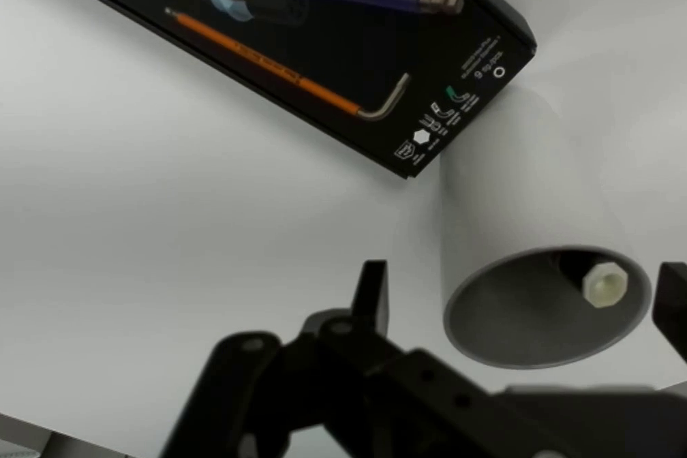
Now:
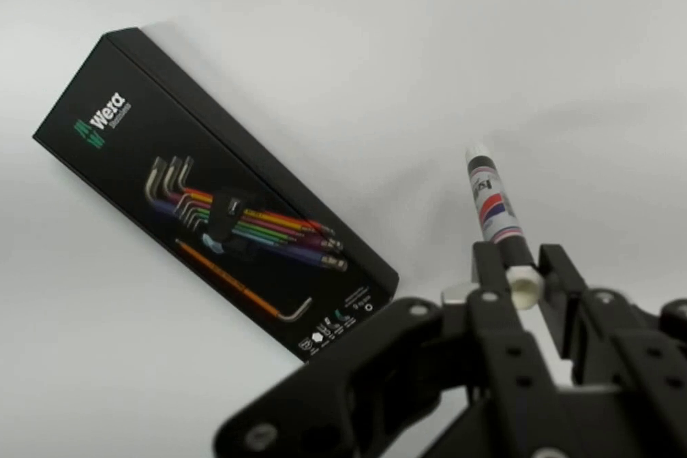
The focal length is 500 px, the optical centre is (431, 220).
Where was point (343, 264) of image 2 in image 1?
[456, 0]
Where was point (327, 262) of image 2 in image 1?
[429, 2]
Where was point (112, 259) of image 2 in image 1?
[77, 80]
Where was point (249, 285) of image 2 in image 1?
[306, 70]
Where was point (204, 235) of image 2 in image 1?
out of view
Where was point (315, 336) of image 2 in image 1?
[419, 135]
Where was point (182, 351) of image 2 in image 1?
[222, 199]
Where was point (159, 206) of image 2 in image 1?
out of view
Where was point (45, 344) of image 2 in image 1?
[37, 224]
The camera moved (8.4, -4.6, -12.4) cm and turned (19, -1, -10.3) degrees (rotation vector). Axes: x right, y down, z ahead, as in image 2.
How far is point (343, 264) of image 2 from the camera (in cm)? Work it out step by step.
In image 1: (456, 0)
Lens distortion: small
With the camera's turn undone = (456, 0) rotated by (-19, 1, 10.3) degrees = (484, 185)
Disparity in x = 484 - 343 = 141 px
Pixels from centre = 484 - 431 = 53 px
Depth = (focal length * move right - pixels from centre * move ahead) / disparity = (500 * 8.4 - 53 * (-12.4)) / 141 = (4200 - (-657.2)) / 141 = 4857.2 / 141 = 34.4 cm
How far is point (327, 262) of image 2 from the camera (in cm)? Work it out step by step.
In image 1: (429, 2)
Lens distortion: small
With the camera's turn undone = (429, 2) rotated by (-19, 1, 10.3) degrees = (459, 183)
Disparity in x = 459 - 327 = 132 px
Pixels from centre = 459 - 431 = 28 px
Depth = (focal length * move right - pixels from centre * move ahead) / disparity = (500 * 8.4 - 28 * (-12.4)) / 132 = (4200 - (-347.2)) / 132 = 4547.2 / 132 = 34.4 cm
